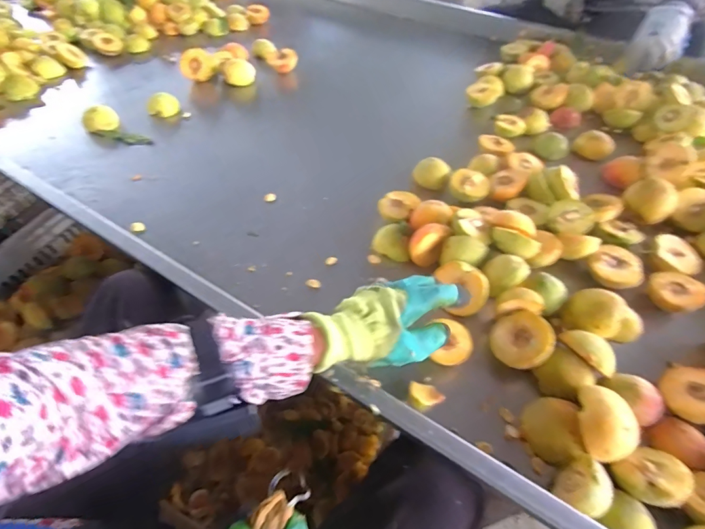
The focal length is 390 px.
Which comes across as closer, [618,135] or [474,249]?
[474,249]

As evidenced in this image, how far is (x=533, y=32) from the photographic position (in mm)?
1069

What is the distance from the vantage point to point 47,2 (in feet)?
3.58

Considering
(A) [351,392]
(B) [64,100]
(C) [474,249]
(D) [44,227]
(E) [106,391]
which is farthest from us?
(B) [64,100]

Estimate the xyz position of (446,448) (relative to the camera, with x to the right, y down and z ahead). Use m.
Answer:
(0.086, 0.169, 0.358)

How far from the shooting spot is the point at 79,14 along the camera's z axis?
100.2 centimetres

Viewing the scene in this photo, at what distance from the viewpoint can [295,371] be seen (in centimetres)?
32.8

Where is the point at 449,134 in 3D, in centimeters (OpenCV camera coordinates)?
(26.8, -36.0, 108.3)

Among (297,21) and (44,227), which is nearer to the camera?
(44,227)

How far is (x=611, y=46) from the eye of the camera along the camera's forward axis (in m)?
0.97

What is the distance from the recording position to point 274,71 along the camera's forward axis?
941mm

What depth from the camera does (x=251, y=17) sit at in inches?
43.04

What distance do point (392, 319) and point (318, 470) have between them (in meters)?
0.32

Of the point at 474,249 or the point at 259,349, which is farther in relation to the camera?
the point at 474,249

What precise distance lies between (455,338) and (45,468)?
38.1 cm

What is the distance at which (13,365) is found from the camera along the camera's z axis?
237mm

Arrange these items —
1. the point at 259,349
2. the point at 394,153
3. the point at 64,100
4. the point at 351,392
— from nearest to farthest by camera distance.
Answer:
1. the point at 259,349
2. the point at 351,392
3. the point at 64,100
4. the point at 394,153

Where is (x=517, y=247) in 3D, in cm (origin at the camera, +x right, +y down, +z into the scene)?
(21.7, -2.3, 51.2)

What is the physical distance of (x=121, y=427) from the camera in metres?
0.27

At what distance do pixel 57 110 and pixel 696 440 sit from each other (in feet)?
3.90

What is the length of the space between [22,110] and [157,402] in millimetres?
895

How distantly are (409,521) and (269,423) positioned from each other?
0.32 m

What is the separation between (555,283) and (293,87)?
2.493 feet
